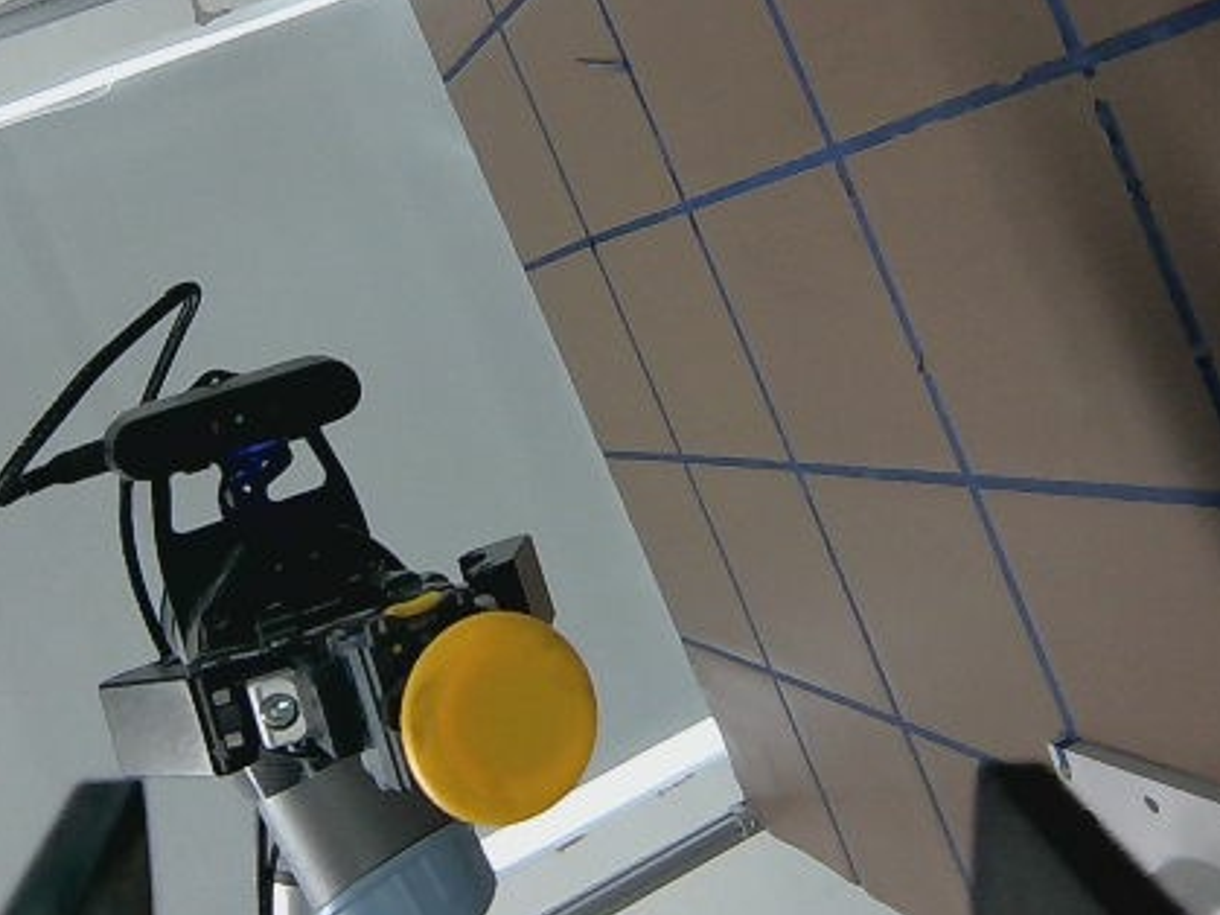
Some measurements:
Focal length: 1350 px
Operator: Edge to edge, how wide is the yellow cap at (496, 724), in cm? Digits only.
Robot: 3.6
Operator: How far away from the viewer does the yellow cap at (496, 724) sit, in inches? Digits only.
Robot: 9.7
